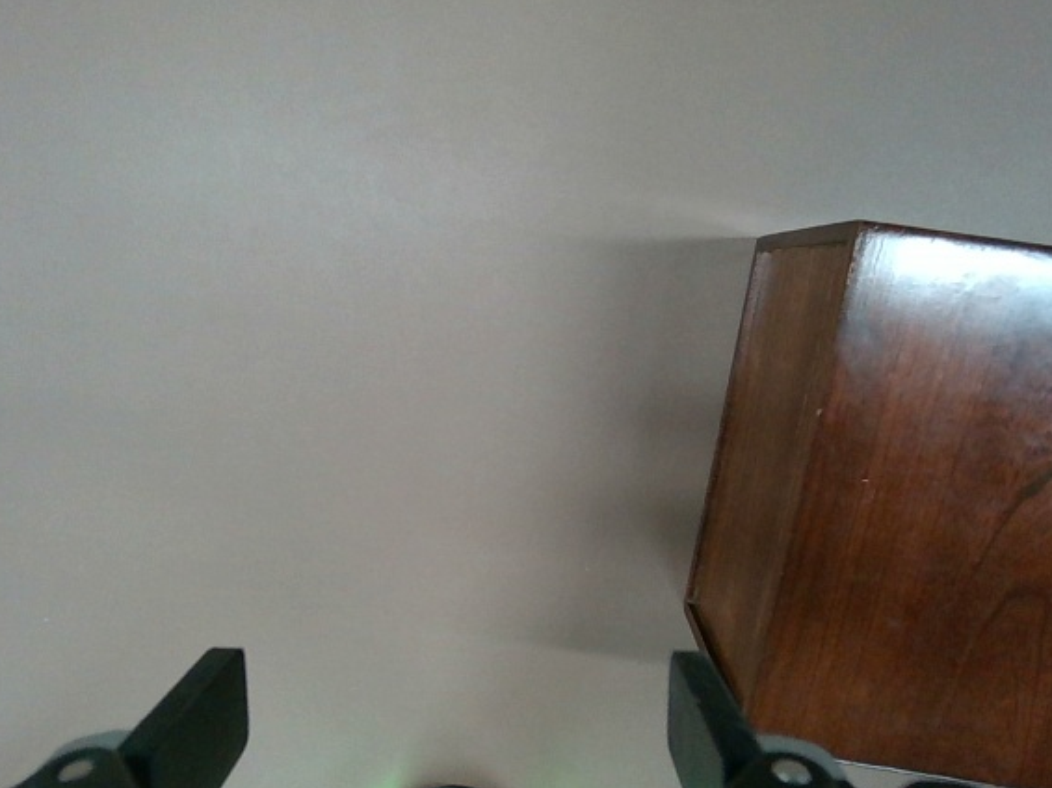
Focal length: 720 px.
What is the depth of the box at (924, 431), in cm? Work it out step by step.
Real size ≈ 34.0 cm
Opposite edges: (879, 765), (952, 234)
Size in pixels = √((952 - 879)² + (765 - 234)²) = 536 px
Distance from the camera = focal length × real size / size in pixels = 720 × 34.0 / 536 = 45.7 cm
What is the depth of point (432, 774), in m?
0.737
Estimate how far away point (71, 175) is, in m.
0.644
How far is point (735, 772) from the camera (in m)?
0.115
